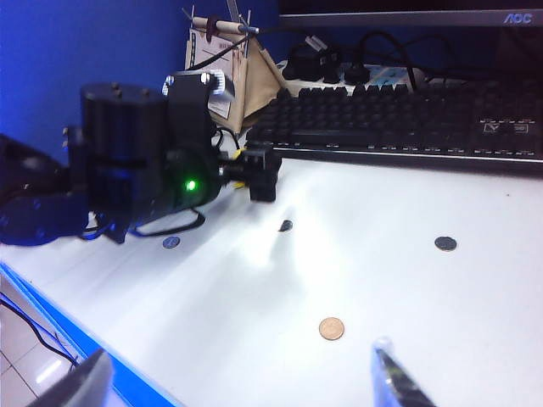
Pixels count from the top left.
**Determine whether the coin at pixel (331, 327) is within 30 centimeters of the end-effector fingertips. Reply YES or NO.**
YES.

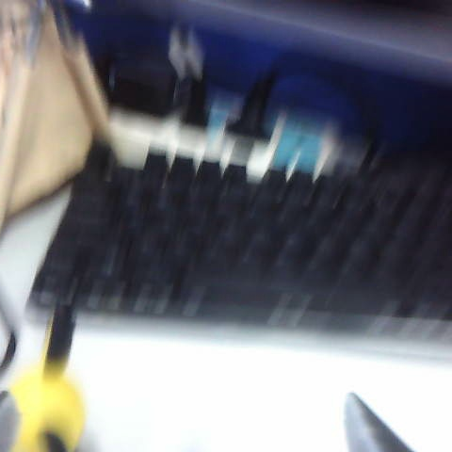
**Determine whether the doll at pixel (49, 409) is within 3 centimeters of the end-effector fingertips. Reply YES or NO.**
NO.

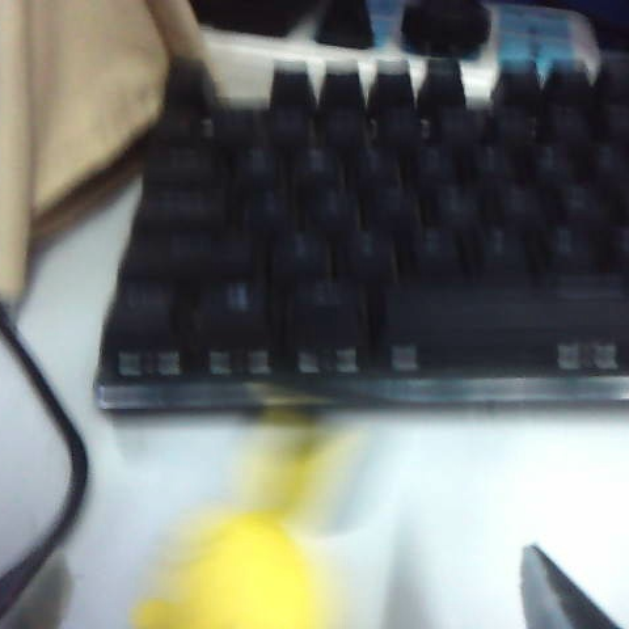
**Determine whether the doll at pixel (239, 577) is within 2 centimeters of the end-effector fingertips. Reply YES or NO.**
NO.

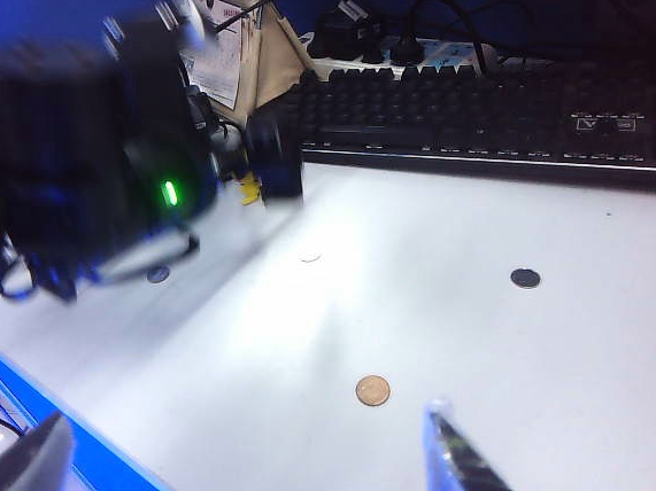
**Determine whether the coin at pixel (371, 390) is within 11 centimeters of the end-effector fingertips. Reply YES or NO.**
NO.

